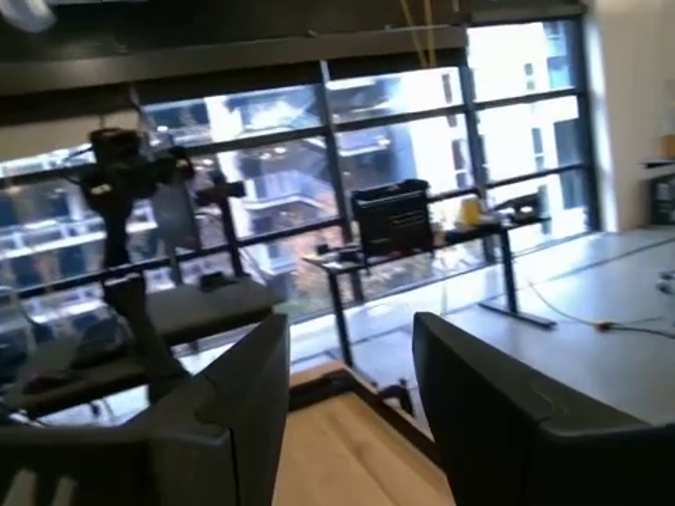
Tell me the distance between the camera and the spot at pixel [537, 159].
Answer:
5.49 meters
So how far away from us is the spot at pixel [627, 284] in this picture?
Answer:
3.98 meters
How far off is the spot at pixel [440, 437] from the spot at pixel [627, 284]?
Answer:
4.60 meters
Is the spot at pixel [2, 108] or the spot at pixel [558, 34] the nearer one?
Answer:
the spot at pixel [2, 108]
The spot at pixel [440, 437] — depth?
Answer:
0.09 meters
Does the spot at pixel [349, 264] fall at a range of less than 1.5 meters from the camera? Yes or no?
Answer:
no
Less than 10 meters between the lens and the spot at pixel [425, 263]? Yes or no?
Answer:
yes
